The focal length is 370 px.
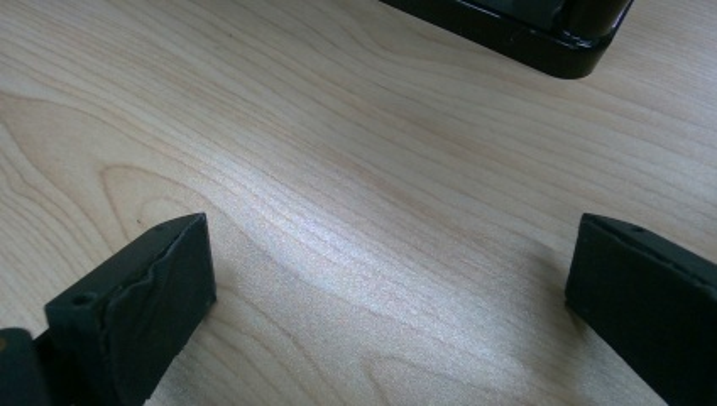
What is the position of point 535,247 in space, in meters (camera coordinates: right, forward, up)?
(0.049, 0.101, -0.012)

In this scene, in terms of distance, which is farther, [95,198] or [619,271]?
[95,198]

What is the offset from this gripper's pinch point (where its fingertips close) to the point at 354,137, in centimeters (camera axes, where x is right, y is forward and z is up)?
(-1.0, 0.6, 2.7)

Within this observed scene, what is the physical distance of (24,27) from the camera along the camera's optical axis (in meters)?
0.144

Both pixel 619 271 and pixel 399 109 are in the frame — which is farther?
pixel 399 109

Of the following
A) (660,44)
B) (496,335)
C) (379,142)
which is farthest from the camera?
(660,44)

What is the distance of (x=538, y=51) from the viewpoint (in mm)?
127

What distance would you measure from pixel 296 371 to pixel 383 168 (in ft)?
0.200

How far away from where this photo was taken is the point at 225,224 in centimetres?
10.5

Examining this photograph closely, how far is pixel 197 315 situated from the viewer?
78mm

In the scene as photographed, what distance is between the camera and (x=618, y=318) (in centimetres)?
7.1

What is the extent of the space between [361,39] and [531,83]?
0.210 feet

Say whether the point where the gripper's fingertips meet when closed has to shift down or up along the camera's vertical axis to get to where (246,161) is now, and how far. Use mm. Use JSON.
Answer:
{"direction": "up", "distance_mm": 19}

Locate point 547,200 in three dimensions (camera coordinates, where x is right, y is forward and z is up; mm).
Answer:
(56, 107, 1)

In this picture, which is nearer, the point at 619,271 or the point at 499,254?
the point at 619,271

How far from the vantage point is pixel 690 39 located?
0.139 meters

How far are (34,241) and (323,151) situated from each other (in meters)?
0.086

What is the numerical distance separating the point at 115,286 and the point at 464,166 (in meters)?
0.093

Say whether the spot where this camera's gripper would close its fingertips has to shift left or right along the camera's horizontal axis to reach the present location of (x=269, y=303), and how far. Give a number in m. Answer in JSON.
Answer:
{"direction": "left", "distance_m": 0.031}

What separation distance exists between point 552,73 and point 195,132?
4.91 inches

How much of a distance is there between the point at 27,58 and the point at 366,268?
148 millimetres

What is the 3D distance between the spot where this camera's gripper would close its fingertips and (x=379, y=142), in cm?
2.6

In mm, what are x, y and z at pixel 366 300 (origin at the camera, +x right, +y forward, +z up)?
(2, 95, -25)

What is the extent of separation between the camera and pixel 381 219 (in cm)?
10.5

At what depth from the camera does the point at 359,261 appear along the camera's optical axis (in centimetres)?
9.9

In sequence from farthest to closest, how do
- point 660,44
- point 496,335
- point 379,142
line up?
point 660,44 > point 379,142 > point 496,335

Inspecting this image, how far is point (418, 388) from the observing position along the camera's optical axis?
85 mm
